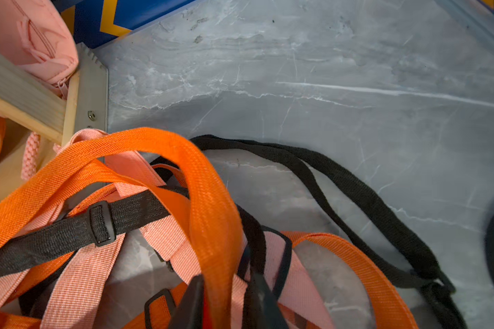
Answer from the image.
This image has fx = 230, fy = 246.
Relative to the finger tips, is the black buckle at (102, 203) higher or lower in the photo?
higher
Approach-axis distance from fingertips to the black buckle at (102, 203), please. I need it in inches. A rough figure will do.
about 3 inches
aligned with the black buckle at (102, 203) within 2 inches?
no
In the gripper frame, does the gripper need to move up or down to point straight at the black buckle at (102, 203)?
down
